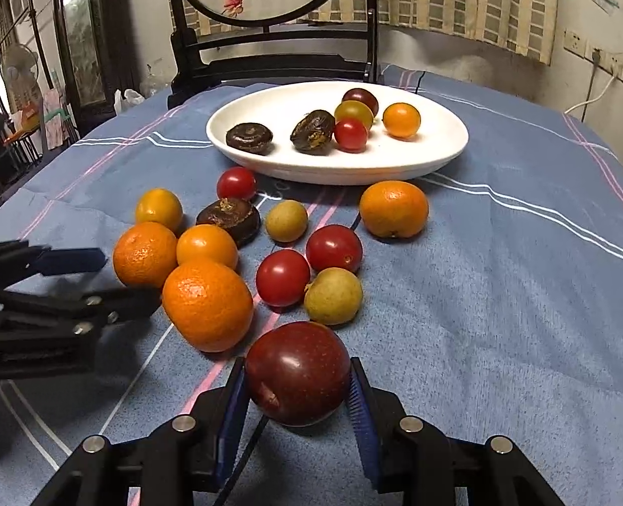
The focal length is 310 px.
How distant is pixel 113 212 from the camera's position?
0.793 ft

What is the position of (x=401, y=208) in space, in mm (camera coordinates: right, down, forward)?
(52, -26, 173)

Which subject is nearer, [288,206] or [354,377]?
[354,377]

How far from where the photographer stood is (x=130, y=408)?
0.12 meters

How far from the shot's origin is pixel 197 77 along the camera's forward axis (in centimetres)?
49.3

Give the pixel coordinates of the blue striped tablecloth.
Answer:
(523, 307)

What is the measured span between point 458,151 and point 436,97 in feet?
0.97

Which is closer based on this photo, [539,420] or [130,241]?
[539,420]

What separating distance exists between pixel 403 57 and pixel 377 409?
3.792ft

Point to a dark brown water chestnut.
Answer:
(229,220)

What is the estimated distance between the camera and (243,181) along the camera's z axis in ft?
0.71

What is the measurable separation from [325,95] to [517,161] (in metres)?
0.25

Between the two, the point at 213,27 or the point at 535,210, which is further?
the point at 213,27

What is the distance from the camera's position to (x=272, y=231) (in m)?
0.19

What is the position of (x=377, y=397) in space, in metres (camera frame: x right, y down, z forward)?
(0.021, 0.045, 0.088)

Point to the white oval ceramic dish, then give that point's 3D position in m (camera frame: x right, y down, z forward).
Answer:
(438, 157), at (0.093, -0.072, 0.206)

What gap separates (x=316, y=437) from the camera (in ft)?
0.37

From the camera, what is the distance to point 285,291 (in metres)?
0.15

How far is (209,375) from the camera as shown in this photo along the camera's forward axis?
0.13 meters

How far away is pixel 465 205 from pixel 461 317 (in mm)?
105
